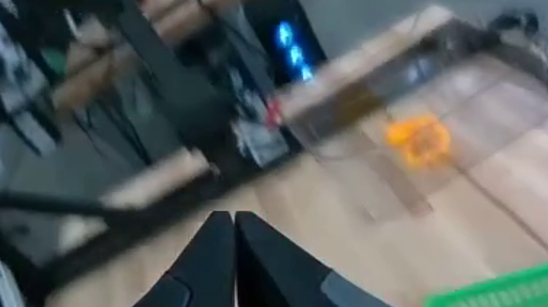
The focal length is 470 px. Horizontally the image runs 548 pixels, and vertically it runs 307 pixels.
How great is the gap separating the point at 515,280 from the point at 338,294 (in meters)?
0.343

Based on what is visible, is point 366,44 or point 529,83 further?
point 366,44

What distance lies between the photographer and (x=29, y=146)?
1.735 meters

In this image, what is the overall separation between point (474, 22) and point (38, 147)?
1600mm

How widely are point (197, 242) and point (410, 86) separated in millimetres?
635

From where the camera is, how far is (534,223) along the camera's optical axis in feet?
1.497

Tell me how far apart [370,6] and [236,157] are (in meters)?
2.602

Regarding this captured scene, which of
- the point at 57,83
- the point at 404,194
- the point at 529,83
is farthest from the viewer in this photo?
the point at 57,83

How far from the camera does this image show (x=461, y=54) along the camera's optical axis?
676mm

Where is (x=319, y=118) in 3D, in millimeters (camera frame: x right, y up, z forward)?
(62, 50, 704)

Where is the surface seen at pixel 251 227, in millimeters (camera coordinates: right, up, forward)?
(-5, -15, 96)

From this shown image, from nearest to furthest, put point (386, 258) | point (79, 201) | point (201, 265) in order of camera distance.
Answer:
point (201, 265)
point (386, 258)
point (79, 201)

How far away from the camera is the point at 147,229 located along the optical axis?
693 millimetres

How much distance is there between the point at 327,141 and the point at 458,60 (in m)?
0.202

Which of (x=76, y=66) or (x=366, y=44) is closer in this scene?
(x=366, y=44)

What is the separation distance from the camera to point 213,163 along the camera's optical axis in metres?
0.676

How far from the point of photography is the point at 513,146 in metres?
0.534

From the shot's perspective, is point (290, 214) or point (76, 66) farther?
point (76, 66)

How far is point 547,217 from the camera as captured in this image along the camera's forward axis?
45.5cm

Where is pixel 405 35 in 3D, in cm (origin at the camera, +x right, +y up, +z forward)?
(20.5, 18.8, 80.0)

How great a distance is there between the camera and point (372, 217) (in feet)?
1.775

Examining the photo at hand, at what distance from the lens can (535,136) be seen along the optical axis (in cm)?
53.0

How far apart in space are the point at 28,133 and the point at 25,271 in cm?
121.8
